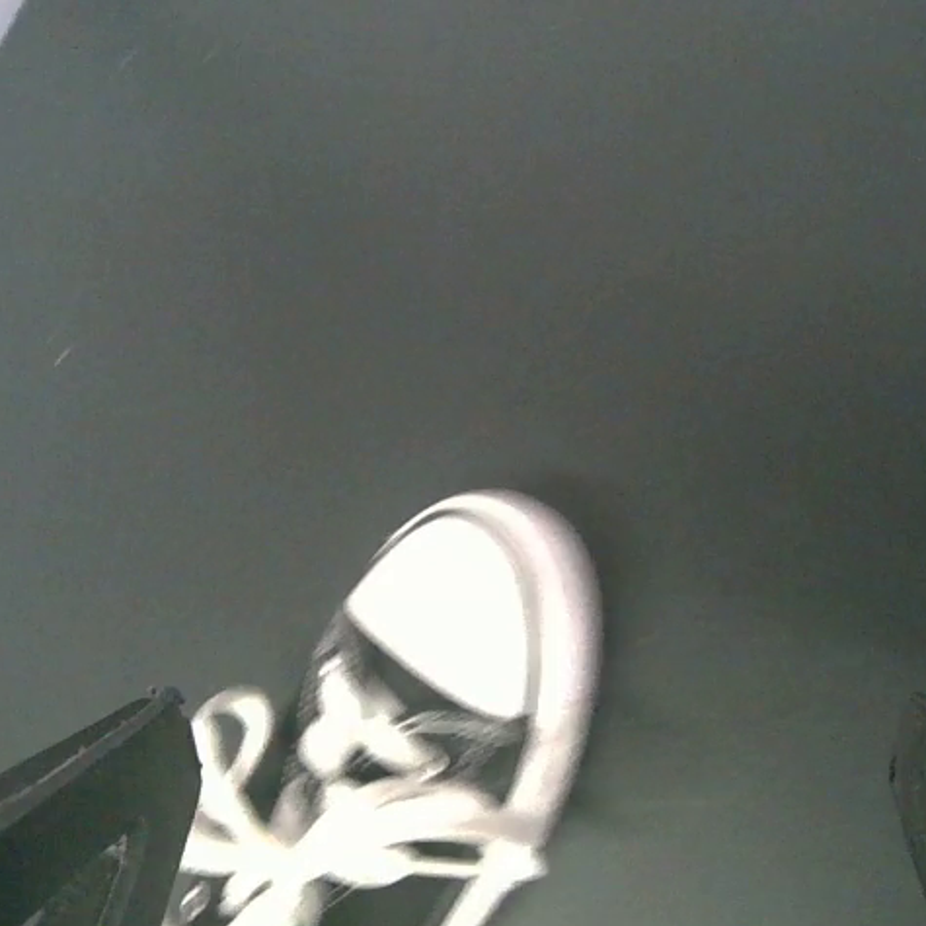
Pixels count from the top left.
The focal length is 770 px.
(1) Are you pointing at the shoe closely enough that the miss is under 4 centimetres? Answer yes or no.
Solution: no
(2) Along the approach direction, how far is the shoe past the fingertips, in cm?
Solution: 8.7 centimetres
